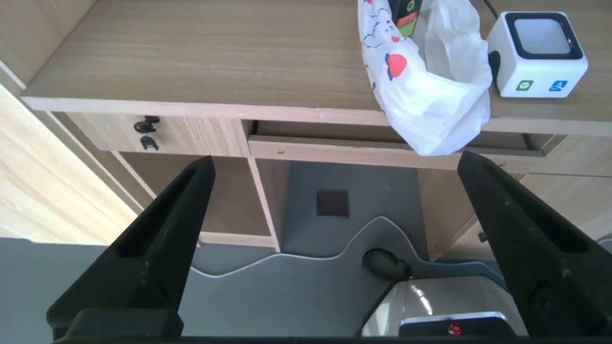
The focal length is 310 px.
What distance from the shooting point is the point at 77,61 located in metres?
0.489

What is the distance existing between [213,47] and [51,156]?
0.377m

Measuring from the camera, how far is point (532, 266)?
0.086m

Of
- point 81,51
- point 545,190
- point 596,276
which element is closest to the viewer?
point 596,276

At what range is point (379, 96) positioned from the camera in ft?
1.240

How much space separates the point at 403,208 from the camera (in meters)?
1.098

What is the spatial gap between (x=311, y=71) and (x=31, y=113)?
0.434 m

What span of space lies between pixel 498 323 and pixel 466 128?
22.27 inches

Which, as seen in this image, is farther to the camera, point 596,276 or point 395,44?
point 395,44

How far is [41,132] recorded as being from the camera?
51.9cm

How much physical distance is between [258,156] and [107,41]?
31.4 cm

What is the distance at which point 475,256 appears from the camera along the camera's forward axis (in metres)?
0.968

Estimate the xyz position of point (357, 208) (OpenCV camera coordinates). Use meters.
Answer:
(0.197, 0.103, 1.101)

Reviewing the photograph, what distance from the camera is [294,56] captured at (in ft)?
1.608

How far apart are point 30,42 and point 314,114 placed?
17.21 inches

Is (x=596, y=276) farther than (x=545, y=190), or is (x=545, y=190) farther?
(x=545, y=190)

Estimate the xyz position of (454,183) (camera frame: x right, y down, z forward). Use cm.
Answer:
(41.2, 1.1, 83.1)

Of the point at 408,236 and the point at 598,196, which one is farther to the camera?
the point at 408,236

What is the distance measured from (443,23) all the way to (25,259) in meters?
1.392

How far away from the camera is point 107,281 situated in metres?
0.074

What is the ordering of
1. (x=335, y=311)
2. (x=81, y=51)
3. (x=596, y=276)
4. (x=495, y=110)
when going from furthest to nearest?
(x=335, y=311) > (x=81, y=51) > (x=495, y=110) > (x=596, y=276)

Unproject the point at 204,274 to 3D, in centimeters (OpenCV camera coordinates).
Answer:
(-31.0, 30.4, 100.0)

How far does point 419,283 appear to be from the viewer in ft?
2.627
